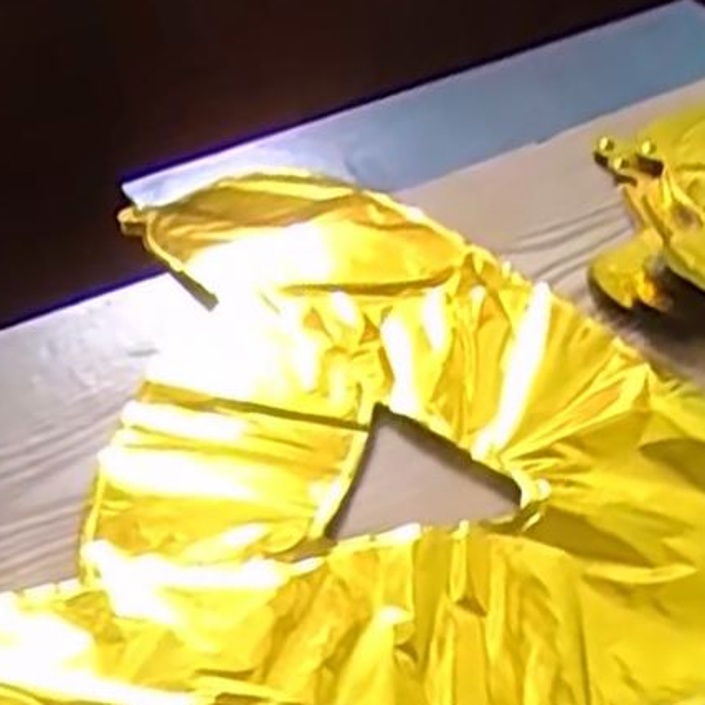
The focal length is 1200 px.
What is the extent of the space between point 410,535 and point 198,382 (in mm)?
129

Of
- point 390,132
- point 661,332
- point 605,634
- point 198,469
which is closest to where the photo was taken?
point 605,634

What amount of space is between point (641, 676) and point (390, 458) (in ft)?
0.442

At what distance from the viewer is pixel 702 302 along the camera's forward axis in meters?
0.548

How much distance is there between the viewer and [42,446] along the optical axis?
483 millimetres

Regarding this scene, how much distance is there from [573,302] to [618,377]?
2.23 inches

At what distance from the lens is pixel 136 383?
1.653ft

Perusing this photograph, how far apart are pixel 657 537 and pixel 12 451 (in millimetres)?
257

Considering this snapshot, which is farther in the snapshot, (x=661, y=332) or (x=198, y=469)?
(x=661, y=332)

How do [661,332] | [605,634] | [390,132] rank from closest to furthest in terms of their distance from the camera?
[605,634] < [661,332] < [390,132]

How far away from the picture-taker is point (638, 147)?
2.133ft

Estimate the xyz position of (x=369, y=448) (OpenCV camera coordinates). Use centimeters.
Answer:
(0.7, 3.9, 48.3)

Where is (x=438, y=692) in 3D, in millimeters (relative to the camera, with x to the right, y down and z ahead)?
(29, 114, 391)

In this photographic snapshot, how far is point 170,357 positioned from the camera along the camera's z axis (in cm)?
52.7

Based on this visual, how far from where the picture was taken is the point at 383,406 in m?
0.493

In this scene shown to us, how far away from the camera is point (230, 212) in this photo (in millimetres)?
608

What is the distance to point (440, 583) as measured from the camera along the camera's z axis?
0.431m

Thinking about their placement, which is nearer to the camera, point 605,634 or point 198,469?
point 605,634

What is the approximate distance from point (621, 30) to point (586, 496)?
432 millimetres

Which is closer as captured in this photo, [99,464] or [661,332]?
[99,464]

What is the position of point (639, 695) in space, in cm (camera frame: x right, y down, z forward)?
(9.8, 11.6, 39.5)

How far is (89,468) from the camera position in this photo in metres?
0.470

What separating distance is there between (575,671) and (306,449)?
5.44 inches
